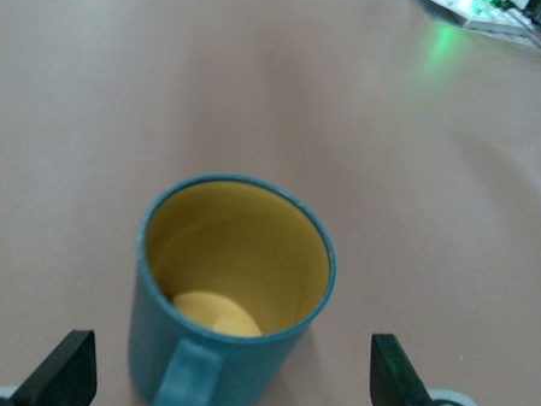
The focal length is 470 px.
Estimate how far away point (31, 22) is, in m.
0.44
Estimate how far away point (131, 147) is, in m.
0.35
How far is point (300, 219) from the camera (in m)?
0.21
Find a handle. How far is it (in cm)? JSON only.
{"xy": [186, 389], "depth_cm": 15.7}
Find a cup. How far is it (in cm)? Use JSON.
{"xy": [237, 259], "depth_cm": 24.8}
